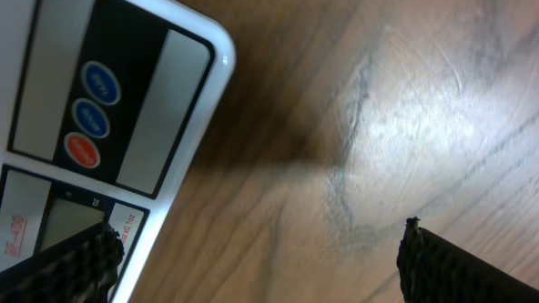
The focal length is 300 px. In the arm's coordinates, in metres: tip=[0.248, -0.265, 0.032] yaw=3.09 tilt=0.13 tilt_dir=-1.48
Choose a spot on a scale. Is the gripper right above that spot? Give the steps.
Scale: pixel (102, 66)
Going straight down, the gripper lands at: (263, 183)
Offset right in the picture ≈ -0.054 m
Offset up in the picture ≈ 0.053 m
Picture right, in the arm's axes = (cos(yaw), sin(yaw)) = (cos(3.09), sin(3.09)) = (-0.999, 0.052)
Picture up, in the arm's axes = (-sin(yaw), cos(yaw)) = (-0.052, -0.999)
Move = offset right · picture right + offset up · picture up = -0.054 · (-0.999, 0.052) + 0.053 · (-0.052, -0.999) = (0.051, -0.056) m
Goal = tip + move = (0.248, -0.265) + (0.051, -0.056) = (0.299, -0.321) m
Length of the move = √(0.051² + (-0.056)²) = 0.076 m
Lined up (within 0.02 m)? 0.076 ≥ 0.02, so no
